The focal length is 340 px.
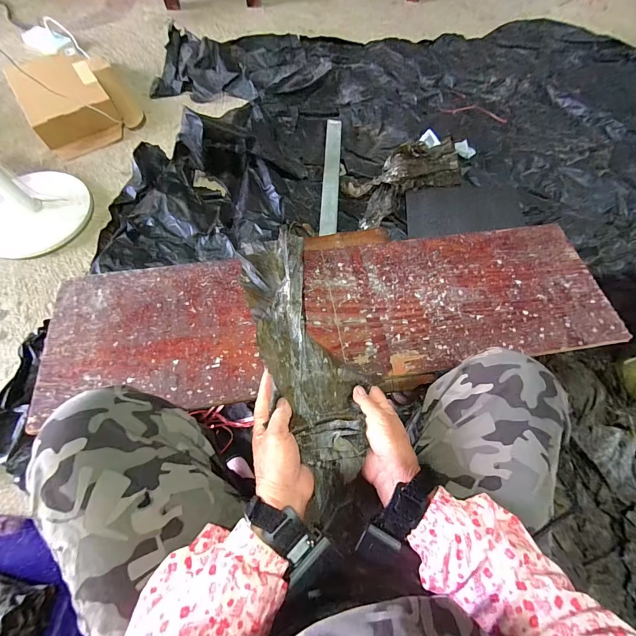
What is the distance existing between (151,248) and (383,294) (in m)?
0.712

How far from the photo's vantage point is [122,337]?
0.517 meters

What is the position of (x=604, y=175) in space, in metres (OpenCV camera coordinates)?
(0.964, -0.480, 1.111)

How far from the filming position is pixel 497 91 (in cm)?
130.4

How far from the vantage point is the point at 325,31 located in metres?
1.496

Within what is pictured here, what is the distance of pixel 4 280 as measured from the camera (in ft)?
3.016

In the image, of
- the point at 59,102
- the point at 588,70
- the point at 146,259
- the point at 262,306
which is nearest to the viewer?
the point at 262,306

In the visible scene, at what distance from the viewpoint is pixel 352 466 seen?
38.7 cm

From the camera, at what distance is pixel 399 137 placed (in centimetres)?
117.7

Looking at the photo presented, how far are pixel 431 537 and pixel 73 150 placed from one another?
141.8cm

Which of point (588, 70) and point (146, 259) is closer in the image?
point (146, 259)

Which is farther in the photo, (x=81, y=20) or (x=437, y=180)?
(x=81, y=20)

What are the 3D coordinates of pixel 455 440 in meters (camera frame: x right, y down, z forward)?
(0.168, 0.150, 0.404)

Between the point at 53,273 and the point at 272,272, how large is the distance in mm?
737

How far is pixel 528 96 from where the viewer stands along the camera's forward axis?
127.7 cm

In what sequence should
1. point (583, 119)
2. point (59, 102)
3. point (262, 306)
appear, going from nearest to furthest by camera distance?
1. point (262, 306)
2. point (59, 102)
3. point (583, 119)

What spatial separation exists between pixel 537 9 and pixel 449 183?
4.747 ft

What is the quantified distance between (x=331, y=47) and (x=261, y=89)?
377 mm

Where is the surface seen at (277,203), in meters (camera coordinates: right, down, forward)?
(-0.121, -0.342, 1.018)

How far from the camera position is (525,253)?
60.7cm

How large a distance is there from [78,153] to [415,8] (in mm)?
1575

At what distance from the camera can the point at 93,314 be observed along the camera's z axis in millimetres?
533

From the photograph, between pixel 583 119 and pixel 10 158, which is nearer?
pixel 10 158
